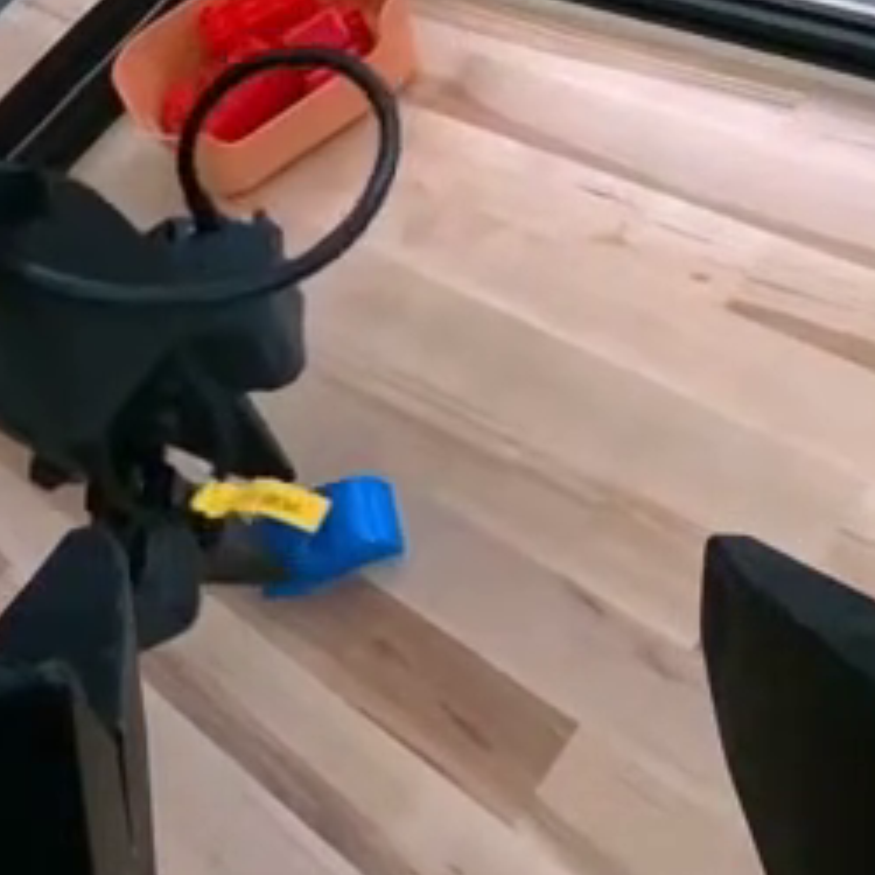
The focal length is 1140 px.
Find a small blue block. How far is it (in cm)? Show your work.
Location: (358, 540)
Edge pixels: (275, 556), (394, 506)
Size in the image = √((394 − 275)² + (556 − 506)²) = 129 px
Physical size ≈ 5.1 cm
Distance from the camera = focal length × physical size / size in the image = 1140 × 5.1 / 129 = 45.1 cm
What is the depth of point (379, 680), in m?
0.444
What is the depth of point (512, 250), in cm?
54.0
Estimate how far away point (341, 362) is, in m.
0.537
